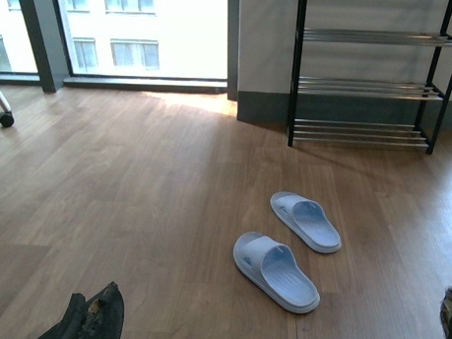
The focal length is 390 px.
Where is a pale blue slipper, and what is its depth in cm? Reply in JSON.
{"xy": [265, 259], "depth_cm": 76.8}
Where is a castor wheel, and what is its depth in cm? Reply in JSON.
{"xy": [6, 120], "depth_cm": 149.7}
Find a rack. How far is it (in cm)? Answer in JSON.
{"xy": [412, 135], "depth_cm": 147.8}
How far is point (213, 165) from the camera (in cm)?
125.2
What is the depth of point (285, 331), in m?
0.72
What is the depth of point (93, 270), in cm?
83.8
